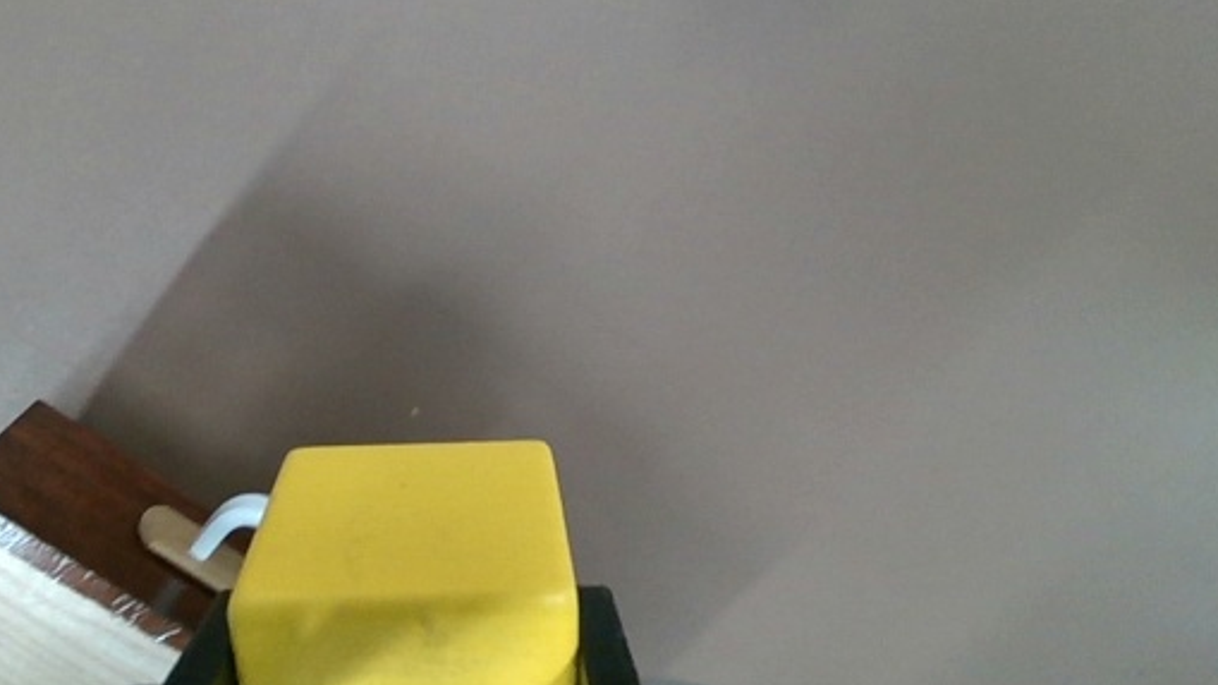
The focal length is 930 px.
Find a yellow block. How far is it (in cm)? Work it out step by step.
Pixel: (403, 604)
Edges: (236, 654), (575, 649)
Size in pixels = √((575 - 236)² + (654 - 649)²) = 339 px
True size ≈ 4.8 cm
Depth = focal length · true size / size in pixels = 930 · 4.8 / 339 = 13.2 cm
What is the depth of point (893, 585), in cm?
52.6
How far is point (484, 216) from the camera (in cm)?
45.1
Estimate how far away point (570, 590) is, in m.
0.130
